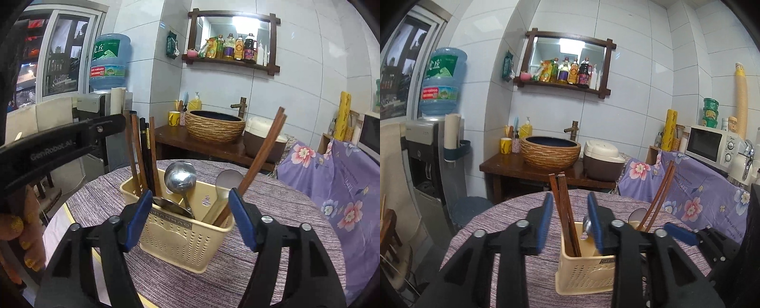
At what distance from the camera does the standing chopsticks located at [563, 204] appear? Give it in cm. A rough figure will do. Don't use digits.
Answer: Eighteen centimetres.
So how much further back is the spot at pixel [527, 110] than the woven basin located at [551, 151], then? Give it in cm. A rough figure will do. Don't use digits.
Answer: Thirty-four centimetres.
Depth-wise, the rice cooker located at [603, 158] or the spot at pixel [574, 144]: which comes first?
Answer: The rice cooker located at [603, 158].
What depth would a depth sensor at the camera report for the spot at pixel [621, 144]? Give it in cm. A rough figure will do. Don't use digits.
Answer: One hundred twenty-two centimetres.
